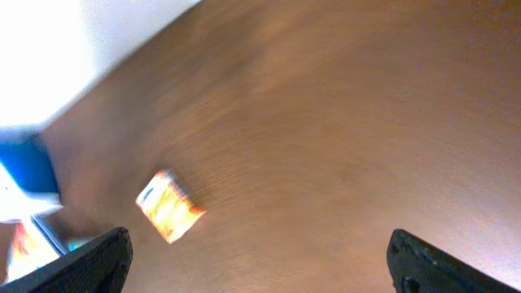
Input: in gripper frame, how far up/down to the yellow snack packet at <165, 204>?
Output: 14 cm down
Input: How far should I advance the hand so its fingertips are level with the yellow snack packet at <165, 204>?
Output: 21 cm
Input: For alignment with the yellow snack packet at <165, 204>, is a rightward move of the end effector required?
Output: no
